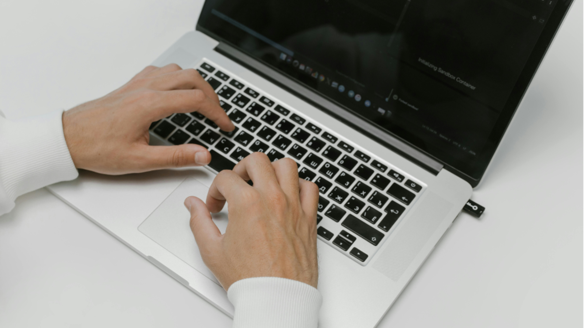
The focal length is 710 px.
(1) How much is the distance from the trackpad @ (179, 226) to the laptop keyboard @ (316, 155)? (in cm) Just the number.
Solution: 15.1
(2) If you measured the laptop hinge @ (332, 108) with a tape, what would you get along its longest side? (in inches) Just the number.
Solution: 10.5
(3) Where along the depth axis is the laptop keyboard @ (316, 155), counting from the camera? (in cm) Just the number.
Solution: 70.3
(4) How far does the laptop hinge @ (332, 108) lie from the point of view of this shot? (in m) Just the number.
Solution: 0.747
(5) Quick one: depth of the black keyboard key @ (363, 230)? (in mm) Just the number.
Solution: 659
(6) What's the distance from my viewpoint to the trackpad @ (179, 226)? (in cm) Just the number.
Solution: 65.7
